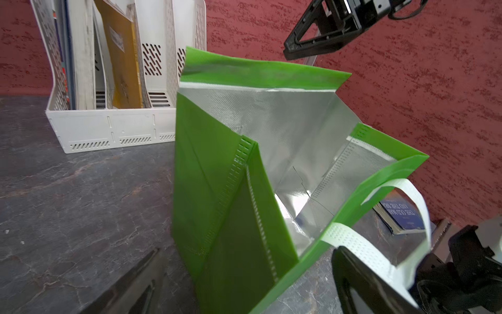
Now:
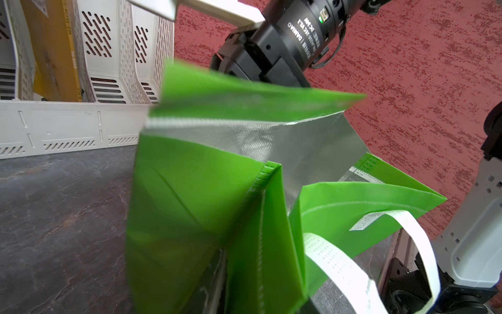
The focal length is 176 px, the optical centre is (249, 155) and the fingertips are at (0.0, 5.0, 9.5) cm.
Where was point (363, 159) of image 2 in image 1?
[356, 128]
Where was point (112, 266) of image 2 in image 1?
[162, 223]
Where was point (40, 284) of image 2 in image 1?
[120, 227]
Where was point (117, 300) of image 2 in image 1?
[165, 245]
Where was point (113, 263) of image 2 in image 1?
[163, 221]
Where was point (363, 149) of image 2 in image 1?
[355, 120]
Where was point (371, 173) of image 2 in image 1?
[365, 140]
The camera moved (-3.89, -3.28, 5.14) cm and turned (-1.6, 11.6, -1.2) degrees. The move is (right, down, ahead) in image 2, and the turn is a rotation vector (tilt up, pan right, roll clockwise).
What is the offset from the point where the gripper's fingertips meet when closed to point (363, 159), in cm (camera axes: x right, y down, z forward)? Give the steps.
Same point in image 1: (356, 128)
Lens distortion: small
With the camera's turn undone = (356, 128) rotated by (1.6, -11.6, 1.2) degrees = (313, 127)
Shift in x = 313 − 363 = -50 px
Pixels from centre = 313 − 249 = 64 px
Depth = (focal length × move right − pixels from centre × move ahead) / shift = (176 × (-3.89) − 64 × 5.14) / (-50) = (-684.64 − 328.96) / (-50) = -1013.6 / (-50) = 20.3 cm
Right of the camera = (x − centre x) × depth / focal length = (363 − 249) × 20.3 / 176 = 13.1 cm
Down from the camera = (y − centre y) × depth / focal length = (159 − 155) × 20.3 / 176 = 0.5 cm
Offset = (right, down, depth) − fingertips = (13.1, 0.5, 20.3) − (0.0, 5.0, 9.5) = (13.1, -4.5, 10.8) cm
If I closed now, would that point be between the fingertips? no
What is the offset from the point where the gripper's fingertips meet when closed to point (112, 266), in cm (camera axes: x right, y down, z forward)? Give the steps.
Same point in image 1: (162, 223)
Lens distortion: small
With the camera's turn undone = (162, 223) rotated by (1.6, -11.6, 1.2) degrees = (112, 224)
Shift in y = 224 − 266 = -42 px
Pixels from centre = 224 − 155 = 69 px
Depth = (focal length × move down − pixels from centre × move ahead) / shift = (176 × (-3.28) − 69 × 5.14) / (-42) = (-577.28 − 354.66) / (-42) = -931.94 / (-42) = 22.2 cm
Right of the camera ≈ -17.3 cm
Down from the camera ≈ 13.2 cm
Offset = (right, down, depth) − fingertips = (-17.3, 13.2, 22.2) − (0.0, 5.0, 9.5) = (-17.3, 8.2, 12.7) cm
If I closed now, would that point be between the fingertips? no
